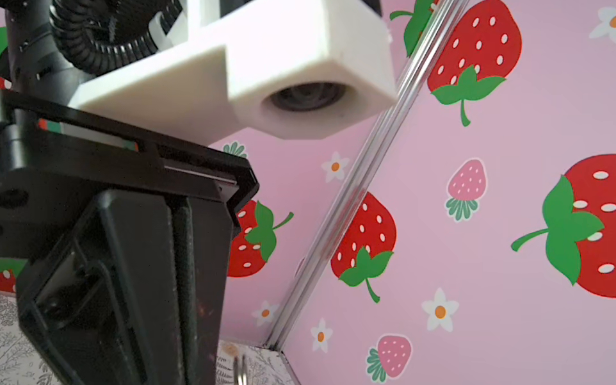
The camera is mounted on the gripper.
Between the spot at pixel (x=285, y=50) and the spot at pixel (x=175, y=144), the one more in the foreground is the spot at pixel (x=285, y=50).
Looking through the camera, the spot at pixel (x=62, y=149) is about 0.105 m away.
The spot at pixel (x=504, y=27) lies at a distance from the spot at pixel (x=542, y=328) of about 0.461 m.
The camera depth at the spot at pixel (x=504, y=27) is 0.780 m.
In this image, the depth of the spot at pixel (x=566, y=299) is roughly 0.593 m.
